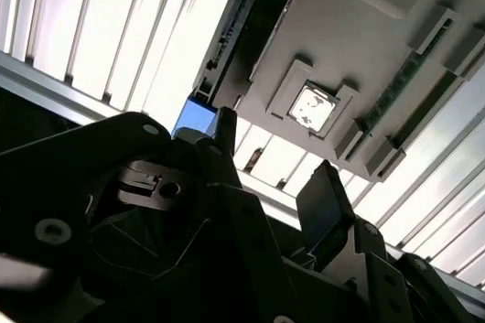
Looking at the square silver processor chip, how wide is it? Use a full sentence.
For the square silver processor chip, the width is 3.2 cm.
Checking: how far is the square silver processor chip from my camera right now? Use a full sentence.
The photo places the square silver processor chip at a depth of 32.5 cm.
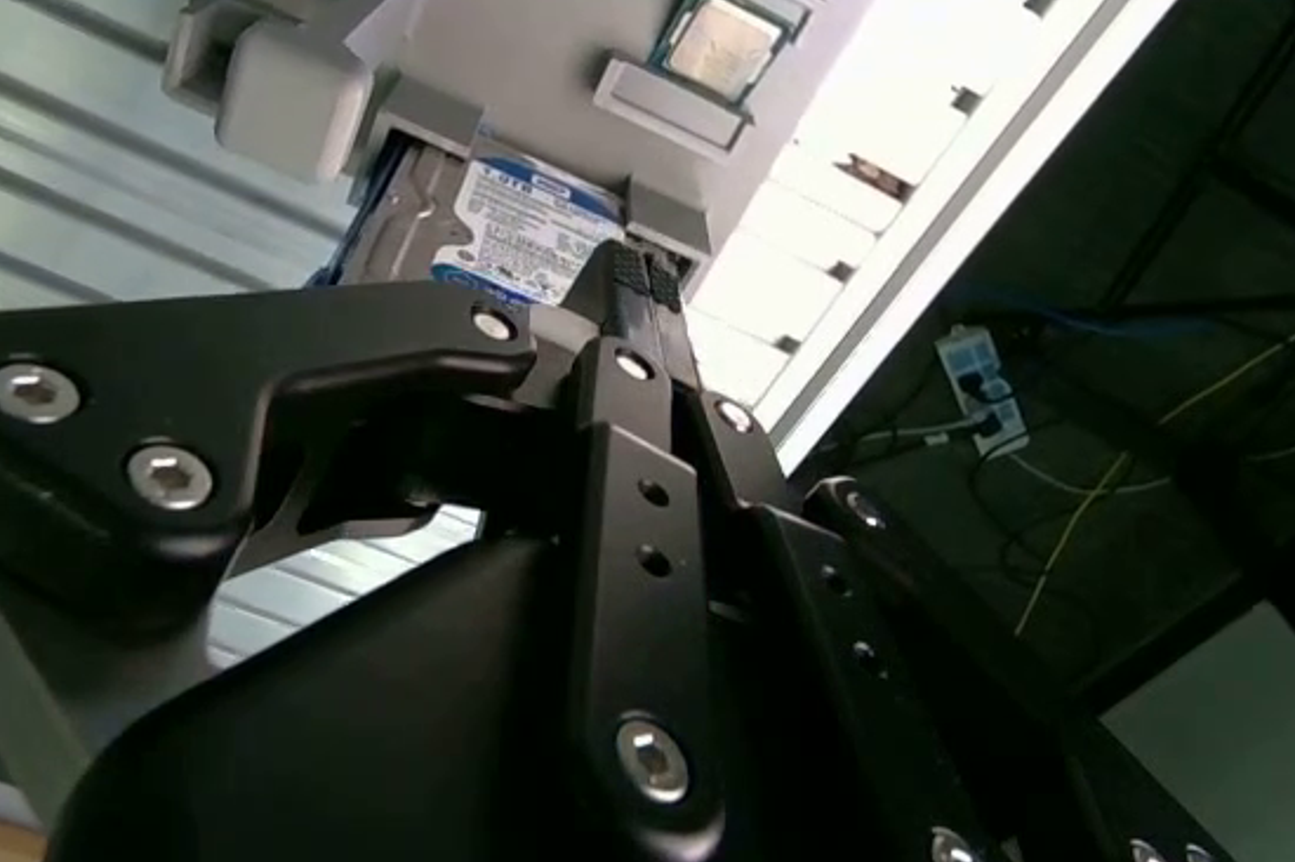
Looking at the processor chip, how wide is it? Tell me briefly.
For the processor chip, the width is 3.5 cm.
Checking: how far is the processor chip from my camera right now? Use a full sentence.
The photo places the processor chip at a depth of 32.1 cm.
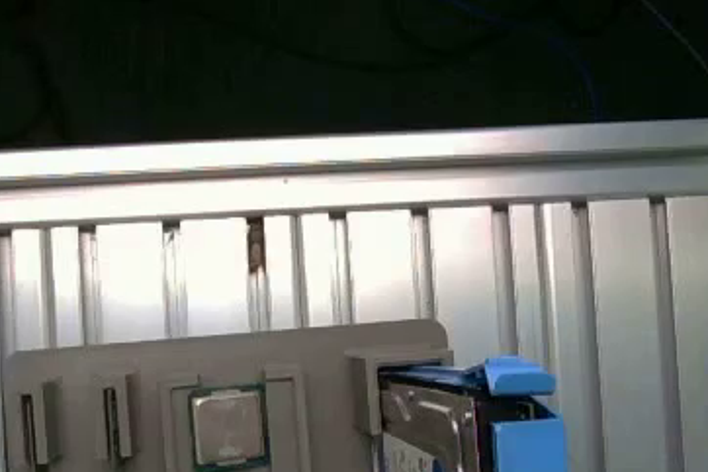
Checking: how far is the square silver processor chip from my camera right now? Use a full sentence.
The photo places the square silver processor chip at a depth of 35.4 cm.
